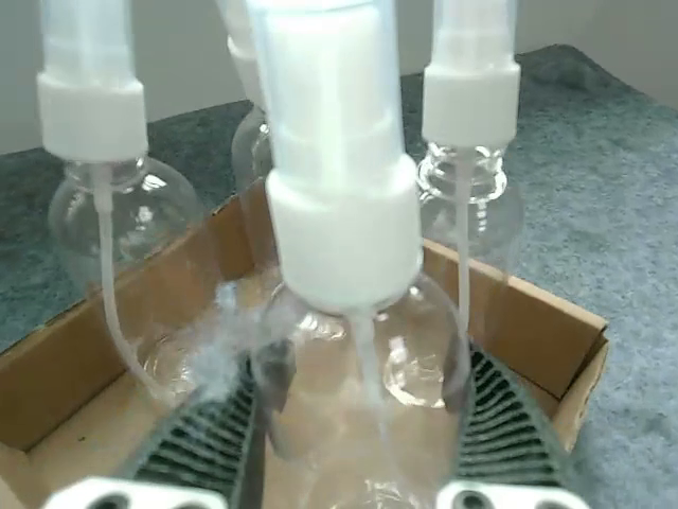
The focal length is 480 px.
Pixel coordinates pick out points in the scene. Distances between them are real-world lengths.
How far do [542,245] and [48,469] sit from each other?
23.6 cm

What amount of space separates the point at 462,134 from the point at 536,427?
0.066 metres

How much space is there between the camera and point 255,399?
0.100 metres

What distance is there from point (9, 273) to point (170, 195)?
0.526 ft

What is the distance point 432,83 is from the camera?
0.114 metres

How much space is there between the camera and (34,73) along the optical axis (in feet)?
0.957

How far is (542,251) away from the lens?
24.7 cm

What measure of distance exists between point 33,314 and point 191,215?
0.133 metres

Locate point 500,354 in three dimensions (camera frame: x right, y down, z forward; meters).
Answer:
(0.061, 0.041, 0.195)

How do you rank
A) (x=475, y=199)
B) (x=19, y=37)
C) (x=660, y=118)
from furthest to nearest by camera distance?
(x=660, y=118)
(x=19, y=37)
(x=475, y=199)

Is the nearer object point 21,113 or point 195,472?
point 195,472

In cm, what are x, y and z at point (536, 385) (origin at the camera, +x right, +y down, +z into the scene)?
(7.3, 5.1, 18.9)

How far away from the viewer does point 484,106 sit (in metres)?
0.110

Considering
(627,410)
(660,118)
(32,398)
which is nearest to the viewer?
(32,398)

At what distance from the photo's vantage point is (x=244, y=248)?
0.734ft

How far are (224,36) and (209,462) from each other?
0.310 m

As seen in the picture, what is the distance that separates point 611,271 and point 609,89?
210 millimetres

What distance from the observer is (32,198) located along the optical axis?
0.903ft

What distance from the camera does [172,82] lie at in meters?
0.328

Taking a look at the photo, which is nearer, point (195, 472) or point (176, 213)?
point (195, 472)

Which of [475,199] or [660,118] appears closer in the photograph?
[475,199]

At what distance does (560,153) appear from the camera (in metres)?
0.313

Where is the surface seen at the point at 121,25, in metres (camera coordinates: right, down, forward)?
(-0.051, -0.051, 0.106)
